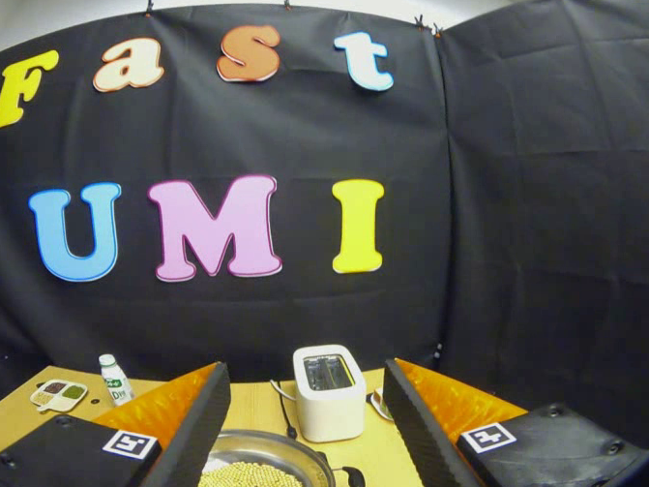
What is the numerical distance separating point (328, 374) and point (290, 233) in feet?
1.696

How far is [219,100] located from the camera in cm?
88.8

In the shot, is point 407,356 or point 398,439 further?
point 407,356

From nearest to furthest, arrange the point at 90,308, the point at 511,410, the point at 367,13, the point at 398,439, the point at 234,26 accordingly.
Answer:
1. the point at 511,410
2. the point at 398,439
3. the point at 90,308
4. the point at 234,26
5. the point at 367,13

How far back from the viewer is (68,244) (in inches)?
28.20

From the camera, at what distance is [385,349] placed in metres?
1.061

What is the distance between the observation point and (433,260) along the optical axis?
3.677ft

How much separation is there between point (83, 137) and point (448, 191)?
4.375 ft

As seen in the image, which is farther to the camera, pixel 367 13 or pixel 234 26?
pixel 367 13

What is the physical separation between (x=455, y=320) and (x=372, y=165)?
29.18 inches

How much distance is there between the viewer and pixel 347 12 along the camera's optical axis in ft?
3.444

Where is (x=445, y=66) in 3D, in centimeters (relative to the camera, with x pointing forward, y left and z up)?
(116.7, -59.1, 92.9)

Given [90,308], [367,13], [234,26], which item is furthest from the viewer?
[367,13]

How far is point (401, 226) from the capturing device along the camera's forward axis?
107.6 cm

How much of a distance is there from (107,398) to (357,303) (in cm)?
85.2

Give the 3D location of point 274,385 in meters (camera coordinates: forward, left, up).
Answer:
(0.760, 0.129, -0.440)

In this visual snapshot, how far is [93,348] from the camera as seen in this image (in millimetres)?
755

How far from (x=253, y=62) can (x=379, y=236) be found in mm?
845

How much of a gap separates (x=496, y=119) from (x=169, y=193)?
1206 millimetres

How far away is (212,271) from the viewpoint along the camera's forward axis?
0.891 m

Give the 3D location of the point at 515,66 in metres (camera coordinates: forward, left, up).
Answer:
(0.868, -0.775, 0.769)

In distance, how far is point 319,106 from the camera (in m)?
0.991

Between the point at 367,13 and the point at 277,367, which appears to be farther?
the point at 367,13
